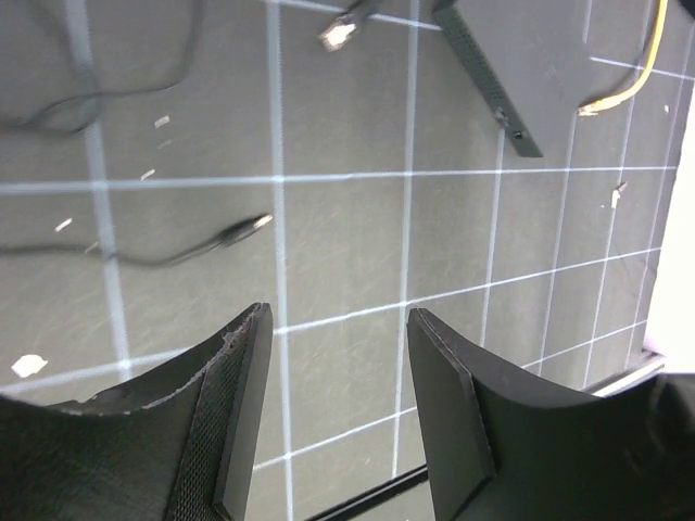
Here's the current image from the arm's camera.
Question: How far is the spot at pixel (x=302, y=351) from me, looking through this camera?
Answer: 32.2 cm

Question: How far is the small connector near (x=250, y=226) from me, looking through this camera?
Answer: 27.9 cm

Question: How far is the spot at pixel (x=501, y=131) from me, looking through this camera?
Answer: 37.8 cm

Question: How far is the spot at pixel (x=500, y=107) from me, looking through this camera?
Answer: 35.6 cm

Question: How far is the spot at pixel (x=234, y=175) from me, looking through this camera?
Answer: 26.7 cm

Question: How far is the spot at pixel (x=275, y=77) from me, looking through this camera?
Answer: 26.6 cm

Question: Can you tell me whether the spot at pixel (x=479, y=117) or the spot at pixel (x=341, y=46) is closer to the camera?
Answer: the spot at pixel (x=341, y=46)

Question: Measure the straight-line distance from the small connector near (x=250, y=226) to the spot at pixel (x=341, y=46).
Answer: 13.5 cm

